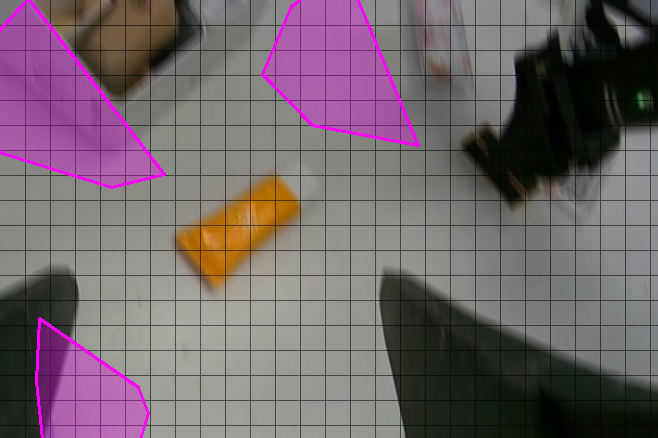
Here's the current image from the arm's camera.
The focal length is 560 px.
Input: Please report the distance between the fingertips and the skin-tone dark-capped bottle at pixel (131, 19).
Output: 0.25 m
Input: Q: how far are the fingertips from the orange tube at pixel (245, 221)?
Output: 0.25 m
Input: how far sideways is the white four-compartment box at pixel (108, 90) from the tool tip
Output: Left 0.08 m
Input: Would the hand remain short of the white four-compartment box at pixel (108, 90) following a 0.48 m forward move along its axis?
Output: No
